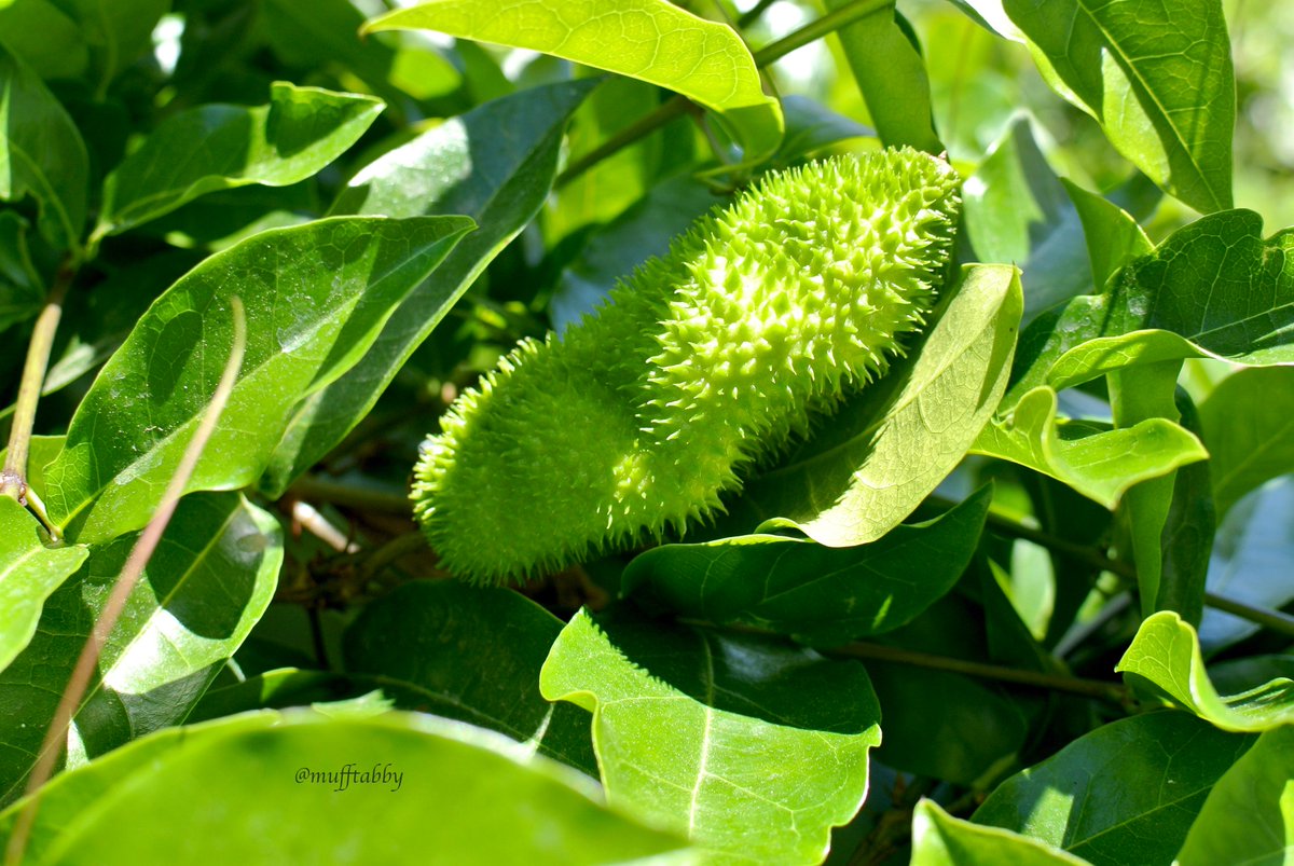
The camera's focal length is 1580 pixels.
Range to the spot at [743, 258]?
About 25.5 cm.
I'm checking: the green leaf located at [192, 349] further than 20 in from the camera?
No.
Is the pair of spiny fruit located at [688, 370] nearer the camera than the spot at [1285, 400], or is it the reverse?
The pair of spiny fruit located at [688, 370].
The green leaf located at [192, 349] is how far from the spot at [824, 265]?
About 9.9 cm.
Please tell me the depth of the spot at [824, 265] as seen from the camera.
About 25.1 cm.
